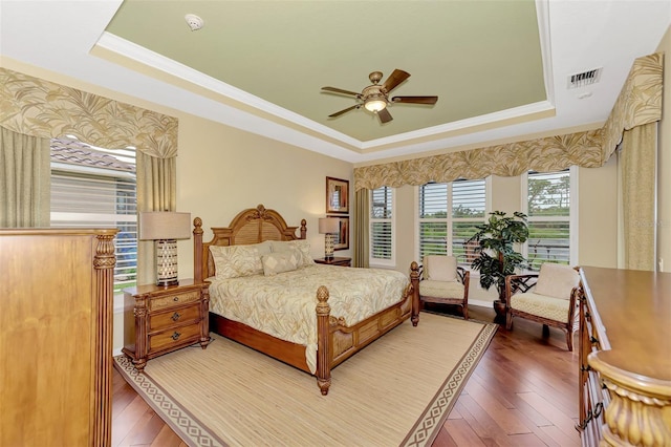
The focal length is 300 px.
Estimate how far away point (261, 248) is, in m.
4.293
